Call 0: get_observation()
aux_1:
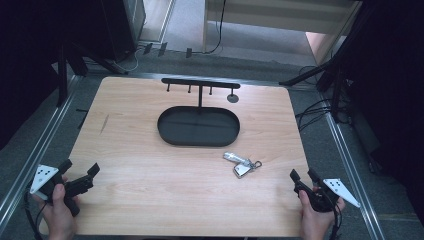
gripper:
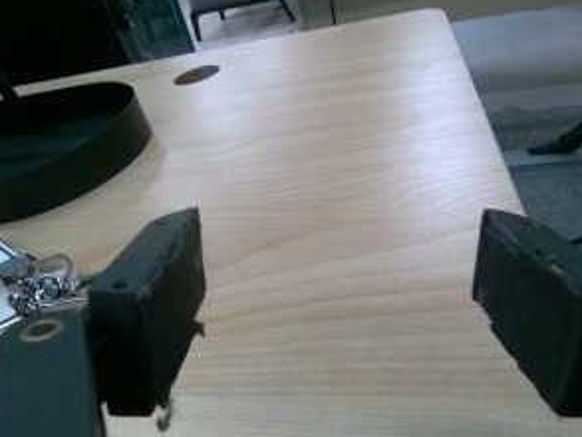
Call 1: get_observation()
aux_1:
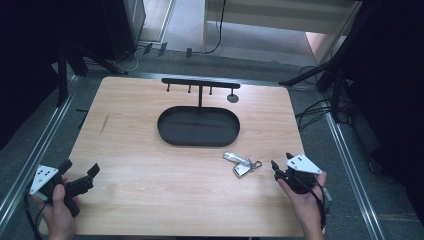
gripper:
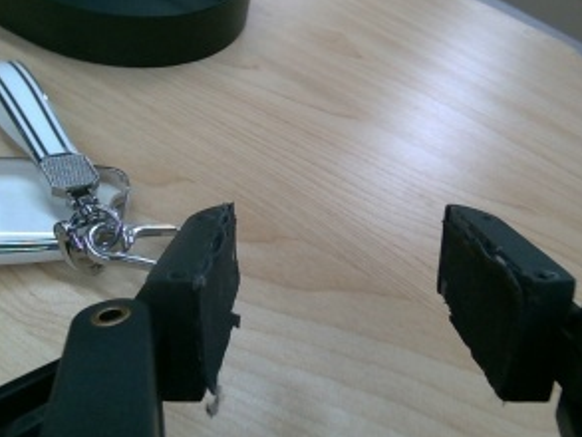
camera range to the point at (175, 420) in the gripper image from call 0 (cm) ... 14.3
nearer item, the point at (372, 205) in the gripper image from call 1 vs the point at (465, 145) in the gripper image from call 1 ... point at (372, 205) in the gripper image from call 1
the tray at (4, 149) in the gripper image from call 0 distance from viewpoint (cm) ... 38.9
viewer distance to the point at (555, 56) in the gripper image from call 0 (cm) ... 162.4
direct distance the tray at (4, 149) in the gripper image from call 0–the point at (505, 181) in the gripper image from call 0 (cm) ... 40.5
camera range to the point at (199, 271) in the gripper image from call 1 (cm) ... 7.3
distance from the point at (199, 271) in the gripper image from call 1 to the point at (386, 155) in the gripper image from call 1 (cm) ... 17.9
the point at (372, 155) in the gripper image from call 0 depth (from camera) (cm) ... 24.1
